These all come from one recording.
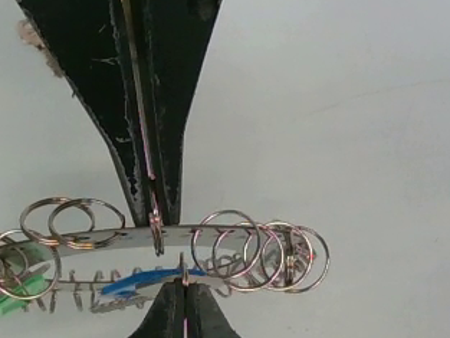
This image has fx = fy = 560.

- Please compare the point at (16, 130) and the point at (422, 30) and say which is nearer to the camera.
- The point at (16, 130) is closer to the camera.
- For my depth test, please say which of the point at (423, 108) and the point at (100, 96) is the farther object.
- The point at (423, 108) is deeper.
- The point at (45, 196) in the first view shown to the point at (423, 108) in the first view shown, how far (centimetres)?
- Roughly 39.2 cm.
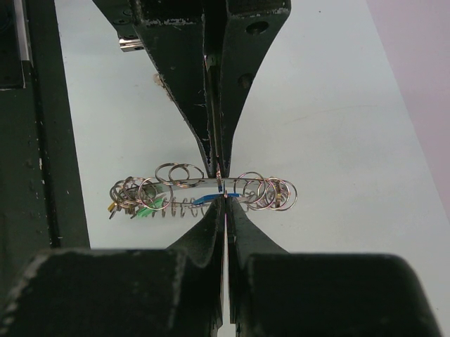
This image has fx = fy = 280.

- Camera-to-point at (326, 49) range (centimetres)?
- Somewhere near 60.3 cm.
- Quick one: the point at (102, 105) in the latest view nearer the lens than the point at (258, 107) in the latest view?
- Yes.
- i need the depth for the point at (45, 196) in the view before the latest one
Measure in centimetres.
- Around 40.1 cm.
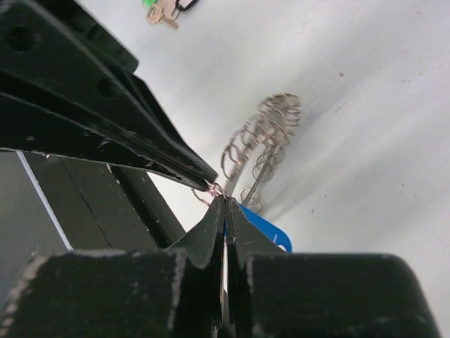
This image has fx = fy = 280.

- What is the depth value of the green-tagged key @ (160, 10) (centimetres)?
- Depth: 35.8 cm.
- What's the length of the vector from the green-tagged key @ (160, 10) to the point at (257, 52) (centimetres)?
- 14.9 cm or so.
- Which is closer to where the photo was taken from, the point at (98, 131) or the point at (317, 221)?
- The point at (98, 131) is in front.
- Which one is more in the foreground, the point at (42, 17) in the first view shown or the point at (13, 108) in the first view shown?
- The point at (42, 17) in the first view shown sits closer.
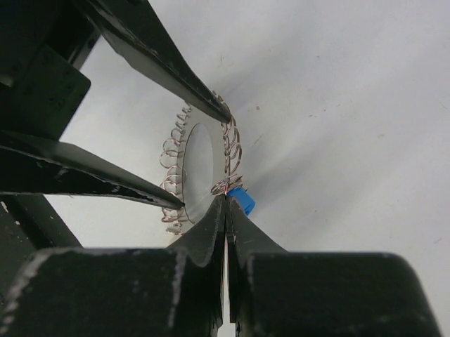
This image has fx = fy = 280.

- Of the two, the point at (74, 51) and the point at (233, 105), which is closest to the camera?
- I'd say the point at (74, 51).
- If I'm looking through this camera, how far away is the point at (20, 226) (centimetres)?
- It's 31.2 cm away.
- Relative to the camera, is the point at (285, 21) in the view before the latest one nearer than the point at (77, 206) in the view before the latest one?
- Yes.
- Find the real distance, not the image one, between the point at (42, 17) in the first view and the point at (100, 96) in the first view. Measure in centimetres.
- They're about 2.6 cm apart.
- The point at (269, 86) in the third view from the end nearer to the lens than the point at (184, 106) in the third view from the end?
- No.
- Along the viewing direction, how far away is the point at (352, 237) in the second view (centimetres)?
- Close to 49.9 cm.
